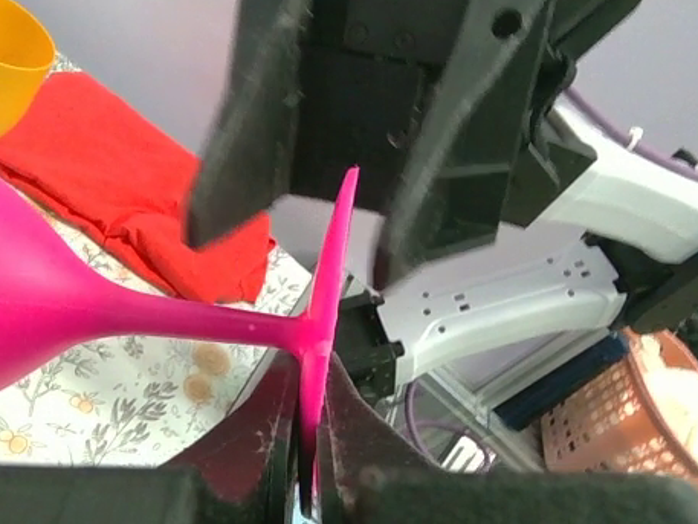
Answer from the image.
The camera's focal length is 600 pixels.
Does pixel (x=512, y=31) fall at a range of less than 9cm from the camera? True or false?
False.
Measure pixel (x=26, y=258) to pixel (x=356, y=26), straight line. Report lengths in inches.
Approximately 5.0in.
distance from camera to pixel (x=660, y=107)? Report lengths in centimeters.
Approximately 66.1cm.
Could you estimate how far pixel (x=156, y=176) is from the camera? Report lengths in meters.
Approximately 0.628m.
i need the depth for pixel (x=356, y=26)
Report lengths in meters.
Approximately 0.195m.
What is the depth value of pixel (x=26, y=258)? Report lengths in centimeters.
Approximately 11.9cm.
